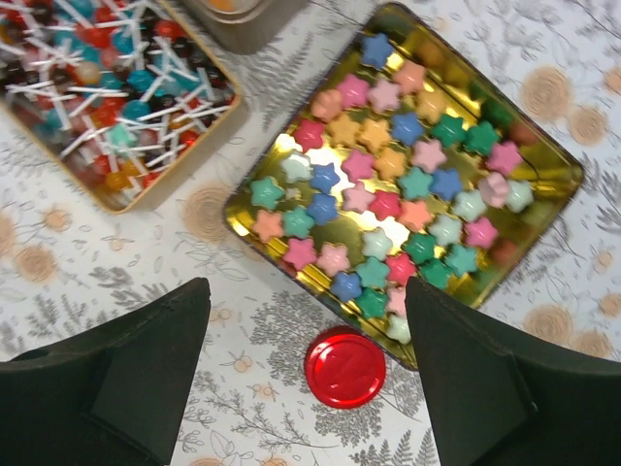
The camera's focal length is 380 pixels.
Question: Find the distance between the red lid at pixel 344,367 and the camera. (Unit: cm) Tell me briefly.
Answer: The camera sees the red lid at pixel 344,367 at a depth of 29.1 cm.

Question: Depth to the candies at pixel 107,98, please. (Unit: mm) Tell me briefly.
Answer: The z-distance from the camera to the candies at pixel 107,98 is 259 mm.

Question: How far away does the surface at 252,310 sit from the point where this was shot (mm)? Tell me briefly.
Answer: Looking through the camera, the surface at 252,310 is about 297 mm away.

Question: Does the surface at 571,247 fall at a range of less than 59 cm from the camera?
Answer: yes

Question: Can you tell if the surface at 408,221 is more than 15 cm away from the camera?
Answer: yes

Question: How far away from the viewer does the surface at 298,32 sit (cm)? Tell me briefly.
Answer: From the lens, the surface at 298,32 is about 27.3 cm away.

